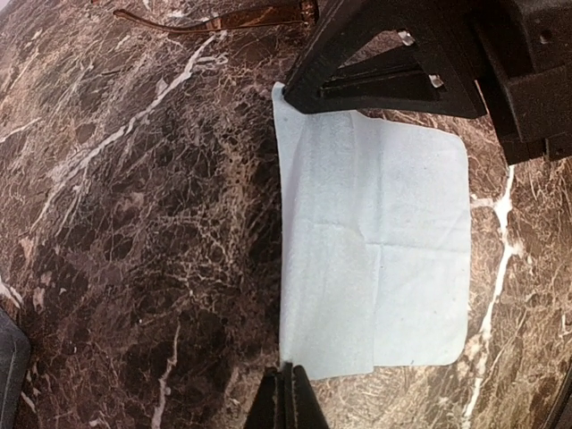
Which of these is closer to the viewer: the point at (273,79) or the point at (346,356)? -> Looks like the point at (346,356).
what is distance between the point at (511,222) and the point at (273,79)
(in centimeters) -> Somewhere around 17.2 centimetres.
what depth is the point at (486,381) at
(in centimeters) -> Somewhere near 13.0 centimetres.
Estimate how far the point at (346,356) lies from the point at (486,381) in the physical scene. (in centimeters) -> That's roughly 9.1 centimetres.
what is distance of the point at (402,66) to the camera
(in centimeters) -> 10.4 centimetres from the camera.
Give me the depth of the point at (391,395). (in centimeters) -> Around 13.2 centimetres.
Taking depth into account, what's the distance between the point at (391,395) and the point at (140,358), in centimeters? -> Approximately 13.1 centimetres.
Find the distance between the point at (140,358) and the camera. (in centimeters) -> Its depth is about 13.9 centimetres.
